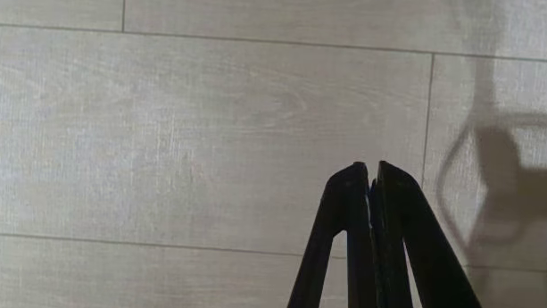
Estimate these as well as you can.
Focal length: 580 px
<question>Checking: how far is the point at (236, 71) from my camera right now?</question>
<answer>About 556 mm.</answer>
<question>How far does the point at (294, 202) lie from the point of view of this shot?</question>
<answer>About 552 mm.</answer>
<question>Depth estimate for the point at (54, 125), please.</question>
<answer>About 574 mm.</answer>
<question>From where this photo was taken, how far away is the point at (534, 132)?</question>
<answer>About 530 mm.</answer>
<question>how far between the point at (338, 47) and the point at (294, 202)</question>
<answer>About 149 mm.</answer>
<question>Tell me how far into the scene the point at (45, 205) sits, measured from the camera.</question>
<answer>About 576 mm.</answer>
